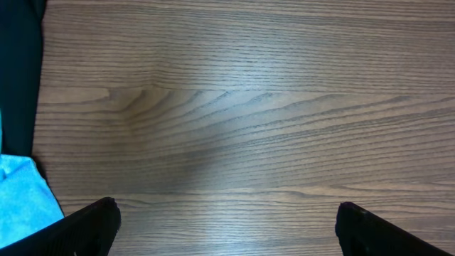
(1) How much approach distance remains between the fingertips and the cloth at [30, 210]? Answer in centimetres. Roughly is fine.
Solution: About 11 cm
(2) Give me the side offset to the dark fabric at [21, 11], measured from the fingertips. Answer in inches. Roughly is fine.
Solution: 8 in left
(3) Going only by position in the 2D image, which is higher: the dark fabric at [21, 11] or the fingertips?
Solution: The dark fabric at [21, 11]
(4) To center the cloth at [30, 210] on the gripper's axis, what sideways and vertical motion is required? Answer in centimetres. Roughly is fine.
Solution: 22 cm left, 12 cm down
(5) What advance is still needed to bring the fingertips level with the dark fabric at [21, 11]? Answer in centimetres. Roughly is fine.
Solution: About 18 cm
